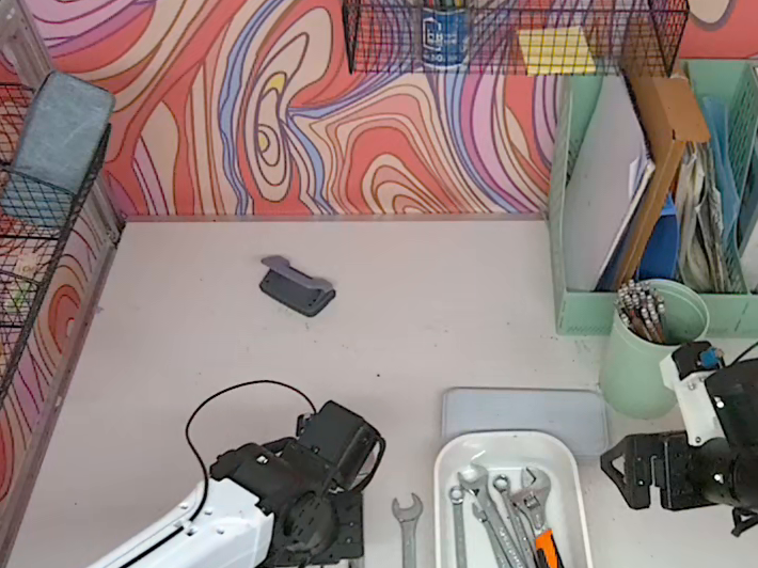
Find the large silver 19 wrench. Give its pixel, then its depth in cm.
(475, 480), 93.7 cm
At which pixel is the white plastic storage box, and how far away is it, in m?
(569, 462), 0.892 m
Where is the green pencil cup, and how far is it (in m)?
(652, 319), 0.893 m
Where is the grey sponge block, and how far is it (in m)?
(68, 120), 0.823 m
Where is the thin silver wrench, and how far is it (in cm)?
(456, 492), 93.0 cm
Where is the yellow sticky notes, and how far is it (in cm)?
(565, 48), 92.7 cm
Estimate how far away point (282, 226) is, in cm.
122.8
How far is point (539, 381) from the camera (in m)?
1.041
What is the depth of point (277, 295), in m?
1.121
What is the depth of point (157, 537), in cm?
51.8
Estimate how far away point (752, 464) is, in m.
0.633
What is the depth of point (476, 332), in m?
1.087
